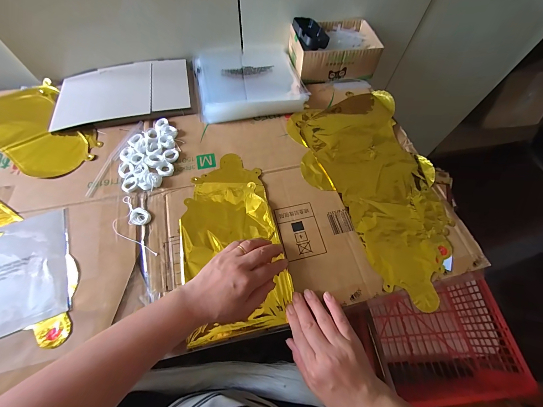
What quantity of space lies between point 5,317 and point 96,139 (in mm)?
317

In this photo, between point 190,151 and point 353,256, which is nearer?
point 353,256

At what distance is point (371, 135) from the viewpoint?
0.471 m

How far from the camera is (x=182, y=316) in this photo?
27.2 cm

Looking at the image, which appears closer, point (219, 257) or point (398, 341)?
point (219, 257)

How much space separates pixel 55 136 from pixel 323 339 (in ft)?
1.961

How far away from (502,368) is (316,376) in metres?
0.644

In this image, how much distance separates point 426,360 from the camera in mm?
653

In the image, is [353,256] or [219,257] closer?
[219,257]

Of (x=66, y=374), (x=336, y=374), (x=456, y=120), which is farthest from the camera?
(x=456, y=120)

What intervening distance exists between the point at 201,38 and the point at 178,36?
0.075m

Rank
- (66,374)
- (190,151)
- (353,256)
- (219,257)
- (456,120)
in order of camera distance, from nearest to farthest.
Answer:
(66,374) → (219,257) → (353,256) → (190,151) → (456,120)

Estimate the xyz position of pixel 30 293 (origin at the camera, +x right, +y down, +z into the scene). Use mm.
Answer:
(-330, 124, 322)

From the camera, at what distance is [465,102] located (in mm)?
1025

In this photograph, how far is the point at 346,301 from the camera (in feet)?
1.126

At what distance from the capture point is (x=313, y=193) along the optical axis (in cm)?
41.8

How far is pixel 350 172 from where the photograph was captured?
432 millimetres

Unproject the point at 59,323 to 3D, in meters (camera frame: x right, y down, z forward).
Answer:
(-0.282, 0.160, 0.312)

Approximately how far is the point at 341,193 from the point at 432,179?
17.4cm

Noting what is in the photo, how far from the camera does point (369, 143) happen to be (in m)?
0.455

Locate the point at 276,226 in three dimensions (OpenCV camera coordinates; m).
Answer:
(0.008, 0.037, 0.385)

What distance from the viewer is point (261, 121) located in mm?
498

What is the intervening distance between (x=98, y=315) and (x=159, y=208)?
170mm
